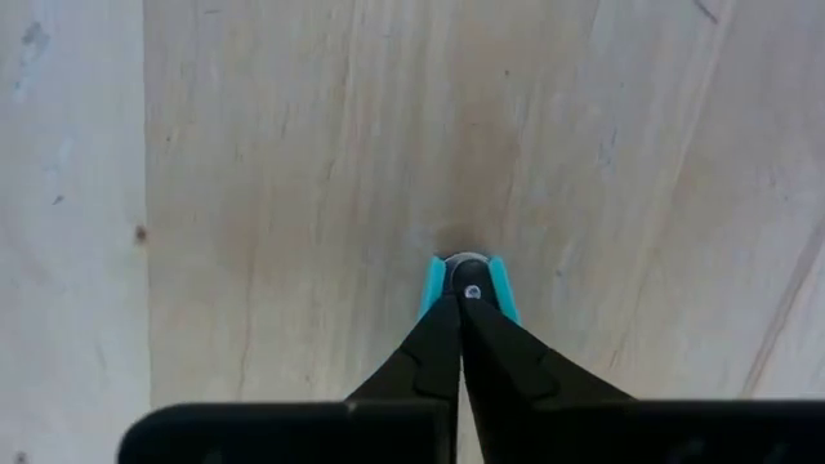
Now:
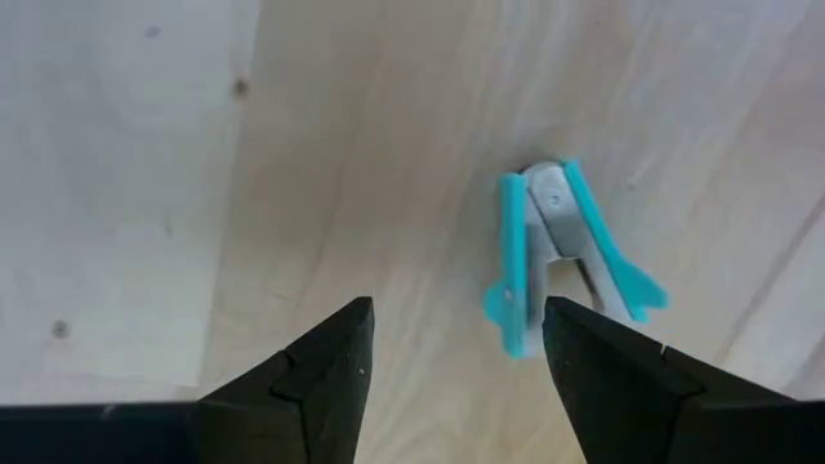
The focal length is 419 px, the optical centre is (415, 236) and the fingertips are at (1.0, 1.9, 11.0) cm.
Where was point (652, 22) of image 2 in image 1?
[534, 125]
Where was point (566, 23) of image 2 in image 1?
[442, 131]
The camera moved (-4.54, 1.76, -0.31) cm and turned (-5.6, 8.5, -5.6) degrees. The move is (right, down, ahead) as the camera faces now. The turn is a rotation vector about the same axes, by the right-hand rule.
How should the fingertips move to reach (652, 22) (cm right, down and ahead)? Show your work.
Match in image 1: (534, 125)
Lens distortion: small
Without the rotation = (534, 125) rotated by (5.6, -8.5, 5.6) degrees = (484, 94)
Disparity in x = 484 − 652 = -168 px
Pixels from centre = 484 − 415 = 69 px
Depth = (focal length × move right − pixels from centre × move ahead) / disparity = (419 × (-4.54) − 69 × (-0.31)) / (-168) = (-1902.26 − (-21.39)) / (-168) = -1880.87 / (-168) = 11.2 cm
Right of the camera = (x − centre x) × depth / focal length = (652 − 415) × 11.2 / 419 = 6.3 cm
Down from the camera = (y − centre y) × depth / focal length = (22 − 236) × 11.2 / 419 = -5.7 cm
Offset = (right, down, depth) − fingertips = (6.3, -5.7, 11.2) − (1.0, 1.9, 11.0) = (5.3, -7.6, 0.2) cm
Between the fingers? no
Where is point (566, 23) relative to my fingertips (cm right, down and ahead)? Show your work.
Match in image 1: (442, 131)
Lens distortion: small
Without the rotation = (442, 131) rotated by (5.6, -8.5, 5.6) degrees = (392, 86)
Disparity in x = 392 − 566 = -174 px
Pixels from centre = 392 − 415 = -23 px
Depth = (focal length × move right − pixels from centre × move ahead) / disparity = (419 × (-4.54) − (-23) × (-0.31)) / (-174) = (-1902.26 − 7.13) / (-174) = -1909.39 / (-174) = 11.0 cm
Right of the camera = (x − centre x) × depth / focal length = (566 − 415) × 11.0 / 419 = 4.0 cm
Down from the camera = (y − centre y) × depth / focal length = (23 − 236) × 11.0 / 419 = -5.6 cm
Offset = (right, down, depth) − fingertips = (4.0, -5.6, 11.0) − (1.0, 1.9, 11.0) = (3.0, -7.5, 0.0) cm
Between the fingers? no
